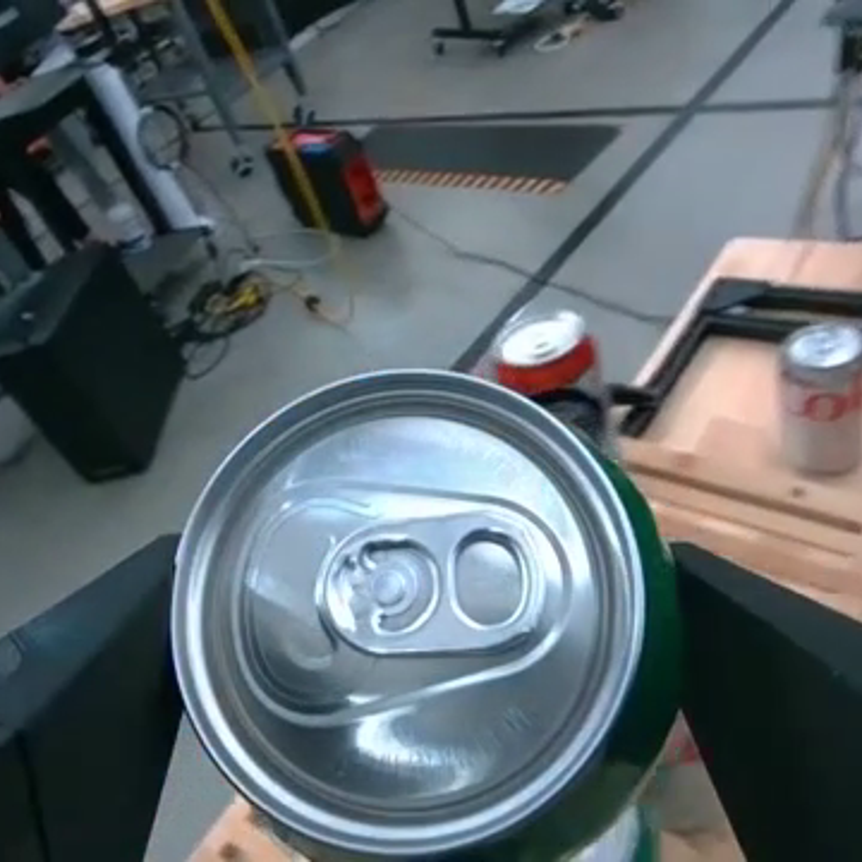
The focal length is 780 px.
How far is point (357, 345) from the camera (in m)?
2.683
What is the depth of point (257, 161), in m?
4.319
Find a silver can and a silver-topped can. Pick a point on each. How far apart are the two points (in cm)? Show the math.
Silver can: pixel (824, 350), depth ≈ 61.3 cm
Silver-topped can: pixel (427, 621), depth ≈ 8.5 cm
Offset in the image plane ≈ 37.6 cm
Depth offset = 61.3 - 8.5 = 52.8 cm
Straight-line distance = √(offset in the image plane² + depth offset²) = √(37.6² + 52.8²) = 64.8 cm
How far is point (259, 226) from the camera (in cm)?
370.1
